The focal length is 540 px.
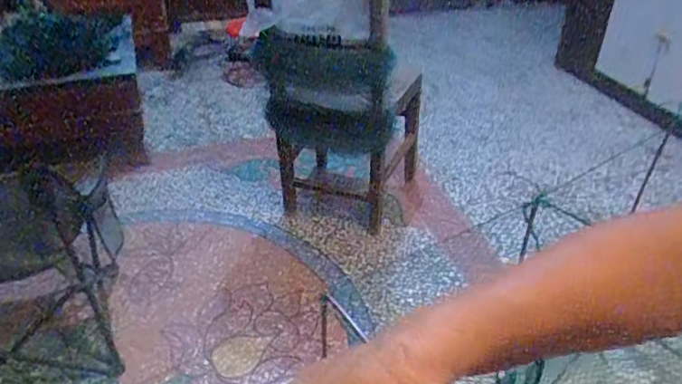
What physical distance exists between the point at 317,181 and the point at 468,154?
82.2 cm

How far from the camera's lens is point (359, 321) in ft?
5.048

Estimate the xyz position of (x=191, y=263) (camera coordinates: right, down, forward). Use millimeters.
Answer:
(-469, 222, 1699)

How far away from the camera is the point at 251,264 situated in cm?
171.7

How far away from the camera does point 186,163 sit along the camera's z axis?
2.112 meters

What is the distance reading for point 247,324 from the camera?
1.504m

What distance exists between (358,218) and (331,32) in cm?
67.1

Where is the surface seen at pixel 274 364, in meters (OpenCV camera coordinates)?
(-0.173, 0.449, 1.413)

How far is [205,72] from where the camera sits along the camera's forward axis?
2.653 metres

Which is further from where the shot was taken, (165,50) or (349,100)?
(165,50)

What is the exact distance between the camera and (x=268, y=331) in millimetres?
1489

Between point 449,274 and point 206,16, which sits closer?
point 449,274

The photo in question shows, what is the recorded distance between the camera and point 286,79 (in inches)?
65.96

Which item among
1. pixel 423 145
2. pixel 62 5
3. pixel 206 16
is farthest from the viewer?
pixel 206 16

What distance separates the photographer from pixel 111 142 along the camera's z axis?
6.164ft

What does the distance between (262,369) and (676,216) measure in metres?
1.246

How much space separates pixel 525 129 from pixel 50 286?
80.63 inches

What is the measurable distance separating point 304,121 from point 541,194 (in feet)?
3.303

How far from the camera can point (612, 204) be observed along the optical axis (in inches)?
87.12

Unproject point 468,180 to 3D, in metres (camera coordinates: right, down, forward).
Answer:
(0.513, -0.046, 2.190)

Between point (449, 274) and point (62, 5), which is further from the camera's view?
point (62, 5)

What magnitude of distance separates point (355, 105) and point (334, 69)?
0.149 meters

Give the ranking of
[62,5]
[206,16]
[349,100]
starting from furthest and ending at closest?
[206,16]
[62,5]
[349,100]
